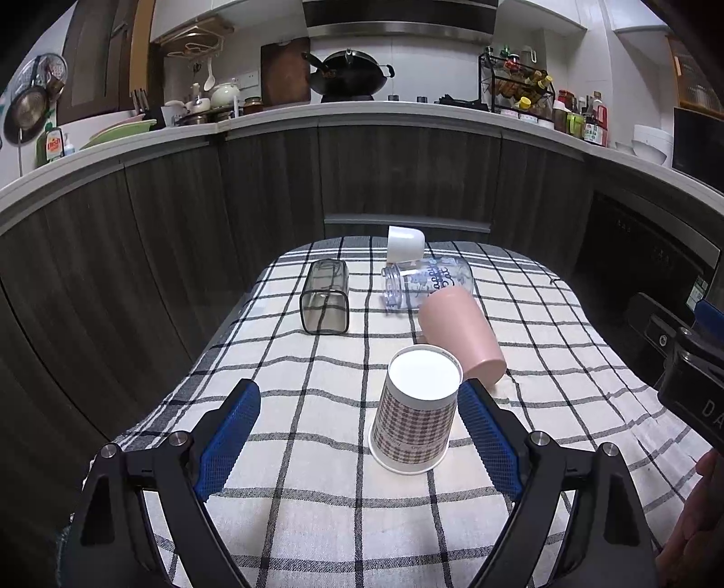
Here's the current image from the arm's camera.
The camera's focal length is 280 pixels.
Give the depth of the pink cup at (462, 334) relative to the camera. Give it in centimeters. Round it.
26 centimeters.
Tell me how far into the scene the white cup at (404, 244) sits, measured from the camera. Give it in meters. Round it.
0.47 meters.
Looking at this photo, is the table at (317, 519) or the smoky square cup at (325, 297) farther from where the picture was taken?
The smoky square cup.
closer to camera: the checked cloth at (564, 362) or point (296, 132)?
The checked cloth at (564, 362).
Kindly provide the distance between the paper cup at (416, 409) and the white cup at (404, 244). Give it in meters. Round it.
0.35 meters.
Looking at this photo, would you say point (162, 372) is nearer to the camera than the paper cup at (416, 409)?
No.
